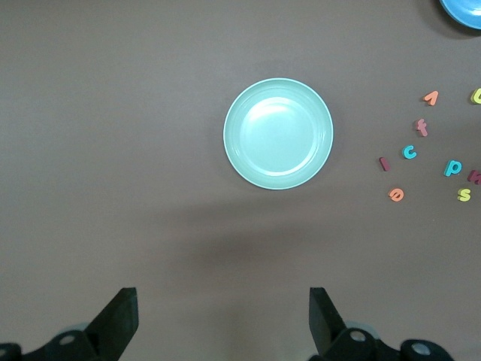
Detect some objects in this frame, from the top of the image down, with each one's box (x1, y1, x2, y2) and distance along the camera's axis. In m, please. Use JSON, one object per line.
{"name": "blue plate", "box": [223, 78, 334, 190], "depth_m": 0.539}
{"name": "colorful plastic letter", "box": [423, 90, 439, 106], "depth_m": 0.531}
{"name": "colorful plastic letter", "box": [416, 119, 428, 137], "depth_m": 0.538}
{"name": "colorful plastic letter", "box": [402, 145, 417, 159], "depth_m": 0.548}
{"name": "colorful plastic letter", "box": [379, 157, 390, 171], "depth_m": 0.553}
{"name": "colorful plastic letter", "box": [444, 159, 462, 177], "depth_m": 0.556}
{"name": "colorful plastic letter", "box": [389, 188, 404, 202], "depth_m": 0.564}
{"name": "colorful plastic letter", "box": [458, 189, 470, 202], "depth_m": 0.561}

